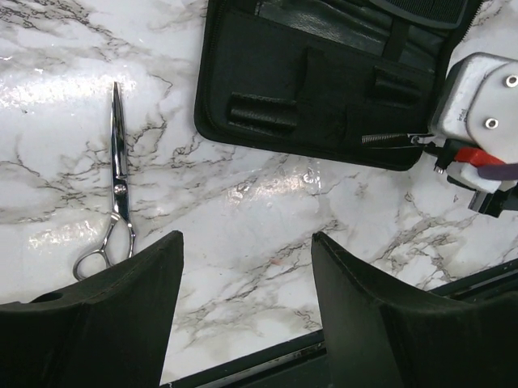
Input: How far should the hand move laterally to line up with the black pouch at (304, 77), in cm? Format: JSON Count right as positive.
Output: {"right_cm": 4.0}
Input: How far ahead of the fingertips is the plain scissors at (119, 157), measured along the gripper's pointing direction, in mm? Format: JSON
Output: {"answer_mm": 81}
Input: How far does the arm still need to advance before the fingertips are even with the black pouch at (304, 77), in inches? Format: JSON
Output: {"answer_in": 5.8}
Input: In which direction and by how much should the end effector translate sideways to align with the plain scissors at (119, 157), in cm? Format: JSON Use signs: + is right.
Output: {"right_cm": -9.2}
